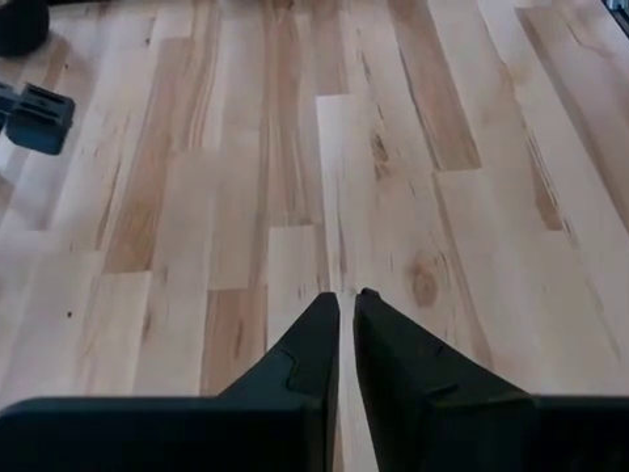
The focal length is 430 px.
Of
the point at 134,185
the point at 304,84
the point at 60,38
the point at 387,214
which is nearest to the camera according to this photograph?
the point at 387,214

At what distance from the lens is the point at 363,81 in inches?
16.27

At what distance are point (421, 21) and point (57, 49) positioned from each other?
0.404 meters

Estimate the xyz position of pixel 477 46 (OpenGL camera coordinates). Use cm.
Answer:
(16.5, 19.2, -43.0)

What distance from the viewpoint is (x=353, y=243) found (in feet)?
1.052

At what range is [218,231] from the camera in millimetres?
333

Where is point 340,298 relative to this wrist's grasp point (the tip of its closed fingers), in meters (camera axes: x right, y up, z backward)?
(0.008, -0.024, -0.189)

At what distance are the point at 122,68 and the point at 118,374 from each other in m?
0.325

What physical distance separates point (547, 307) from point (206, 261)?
0.243 m

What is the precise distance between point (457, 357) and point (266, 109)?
0.365m

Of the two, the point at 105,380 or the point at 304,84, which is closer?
the point at 105,380

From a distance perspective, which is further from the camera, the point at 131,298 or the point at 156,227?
the point at 156,227

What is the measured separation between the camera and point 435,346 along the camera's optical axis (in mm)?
74

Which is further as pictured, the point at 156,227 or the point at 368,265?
the point at 156,227

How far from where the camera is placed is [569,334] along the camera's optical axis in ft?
0.900

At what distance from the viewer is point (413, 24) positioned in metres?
0.456

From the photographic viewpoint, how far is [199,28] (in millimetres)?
475

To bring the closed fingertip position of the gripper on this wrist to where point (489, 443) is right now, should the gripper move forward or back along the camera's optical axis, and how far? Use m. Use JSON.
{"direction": "back", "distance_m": 0.066}

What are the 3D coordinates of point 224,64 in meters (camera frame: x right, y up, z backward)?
(-0.093, 0.177, -0.439)

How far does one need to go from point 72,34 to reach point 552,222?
534mm

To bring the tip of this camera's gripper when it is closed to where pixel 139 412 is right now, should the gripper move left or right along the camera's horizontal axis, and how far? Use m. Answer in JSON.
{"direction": "left", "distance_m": 0.024}

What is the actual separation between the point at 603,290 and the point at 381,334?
28.0cm

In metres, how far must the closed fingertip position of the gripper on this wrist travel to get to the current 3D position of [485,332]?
0.203

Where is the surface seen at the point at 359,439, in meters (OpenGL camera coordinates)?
(0.027, -0.121, -0.250)

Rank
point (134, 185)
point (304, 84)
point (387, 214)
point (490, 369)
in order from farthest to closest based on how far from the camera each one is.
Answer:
1. point (304, 84)
2. point (134, 185)
3. point (387, 214)
4. point (490, 369)

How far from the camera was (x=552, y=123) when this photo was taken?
1.213ft

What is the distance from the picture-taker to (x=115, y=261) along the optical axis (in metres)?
0.324
